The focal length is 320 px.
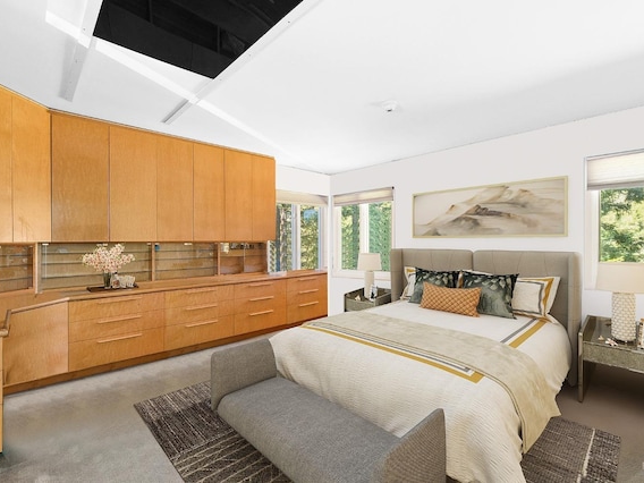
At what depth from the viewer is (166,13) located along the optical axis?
1556 mm

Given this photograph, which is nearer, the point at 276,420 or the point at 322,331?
the point at 276,420

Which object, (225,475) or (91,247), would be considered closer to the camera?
(225,475)

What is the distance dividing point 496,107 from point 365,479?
2.94m

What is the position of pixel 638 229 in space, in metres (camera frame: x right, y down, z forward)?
(2.92, -0.11, 3.03)

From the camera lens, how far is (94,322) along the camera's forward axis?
3039mm

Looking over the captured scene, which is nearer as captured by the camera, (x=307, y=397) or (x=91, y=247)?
(x=307, y=397)

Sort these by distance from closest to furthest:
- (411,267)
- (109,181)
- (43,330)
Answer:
(43,330), (109,181), (411,267)

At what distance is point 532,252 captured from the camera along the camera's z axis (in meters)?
3.29

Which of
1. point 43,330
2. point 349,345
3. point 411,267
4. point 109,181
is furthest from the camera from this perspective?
point 411,267

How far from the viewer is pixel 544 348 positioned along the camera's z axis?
7.65ft

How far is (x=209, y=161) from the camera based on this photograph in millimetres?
4028

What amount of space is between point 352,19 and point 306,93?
0.89m

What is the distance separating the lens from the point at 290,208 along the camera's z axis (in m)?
5.51

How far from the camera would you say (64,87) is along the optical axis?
2.50 m

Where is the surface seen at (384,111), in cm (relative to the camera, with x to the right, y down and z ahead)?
(57, -117, 294)

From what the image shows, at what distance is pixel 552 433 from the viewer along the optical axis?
2165 millimetres

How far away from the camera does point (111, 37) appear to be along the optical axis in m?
1.76

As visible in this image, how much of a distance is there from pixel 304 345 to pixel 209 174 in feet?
8.78

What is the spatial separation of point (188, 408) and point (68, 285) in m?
2.02

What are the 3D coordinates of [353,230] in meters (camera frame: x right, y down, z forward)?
(0.52, -0.18, 5.44)

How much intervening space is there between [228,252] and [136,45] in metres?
3.02

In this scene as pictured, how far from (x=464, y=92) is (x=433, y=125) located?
2.32 ft
